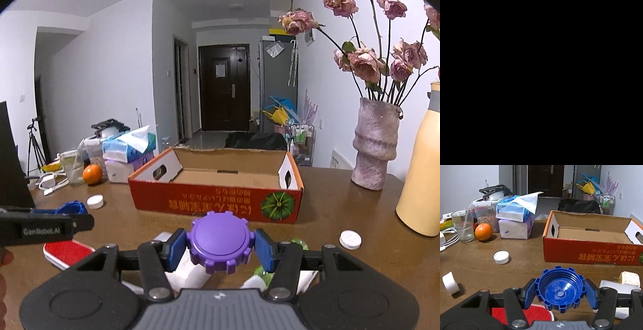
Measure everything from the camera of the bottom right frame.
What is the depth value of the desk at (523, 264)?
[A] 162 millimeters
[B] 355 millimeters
[B] 355 millimeters
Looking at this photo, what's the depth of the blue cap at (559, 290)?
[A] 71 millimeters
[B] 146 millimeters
[B] 146 millimeters
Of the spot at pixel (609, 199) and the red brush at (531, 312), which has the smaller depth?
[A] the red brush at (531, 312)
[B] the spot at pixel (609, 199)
[A] the red brush at (531, 312)
